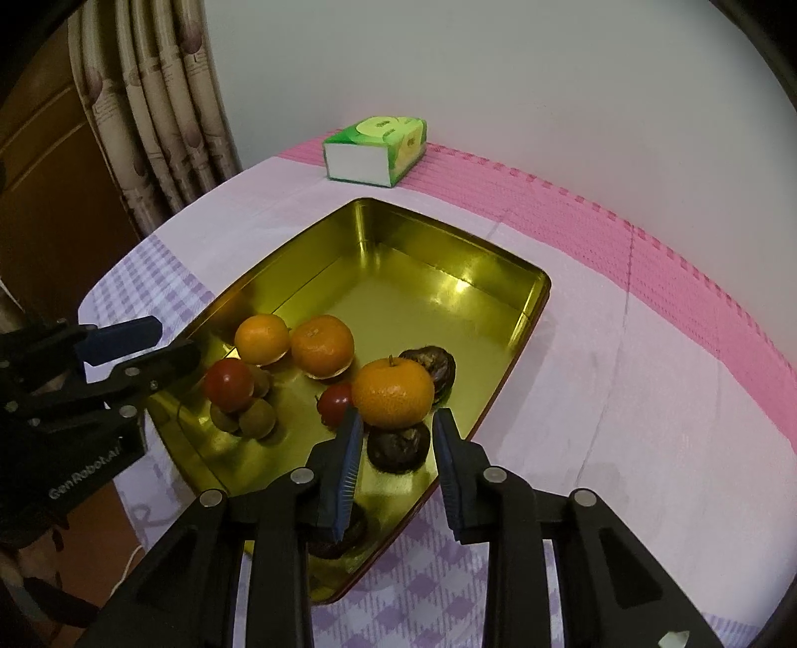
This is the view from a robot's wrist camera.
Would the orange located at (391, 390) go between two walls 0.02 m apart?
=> nope
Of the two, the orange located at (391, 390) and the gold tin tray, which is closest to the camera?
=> the orange
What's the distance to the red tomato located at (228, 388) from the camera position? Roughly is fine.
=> 0.15 m
